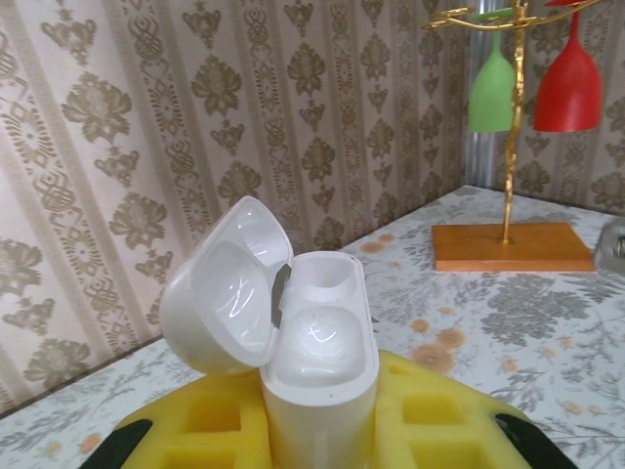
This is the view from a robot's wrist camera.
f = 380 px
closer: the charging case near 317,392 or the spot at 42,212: the charging case near 317,392
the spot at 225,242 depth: 7.9 cm
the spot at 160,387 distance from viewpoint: 43.1 cm
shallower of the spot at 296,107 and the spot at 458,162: the spot at 296,107
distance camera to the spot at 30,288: 41.9 cm
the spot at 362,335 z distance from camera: 7.2 cm
